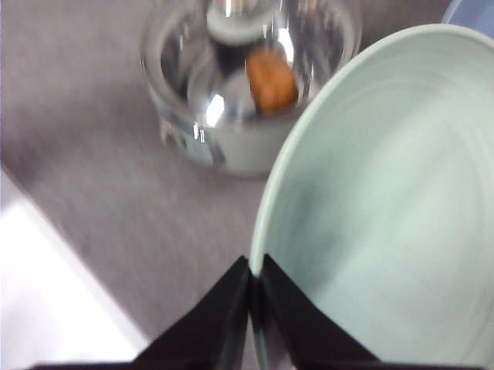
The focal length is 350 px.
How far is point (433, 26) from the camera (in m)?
0.133
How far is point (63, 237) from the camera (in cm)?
44.3
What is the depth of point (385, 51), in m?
0.130
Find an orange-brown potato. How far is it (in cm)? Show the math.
Pixel: (273, 88)
Opposite edges: (250, 84), (293, 74)
Size in pixels = √((293 - 250)² + (84 - 74)²) = 44 px
True size ≈ 5.1 cm
Depth = focal length · true size / size in pixels = 350 · 5.1 / 44 = 40.6 cm
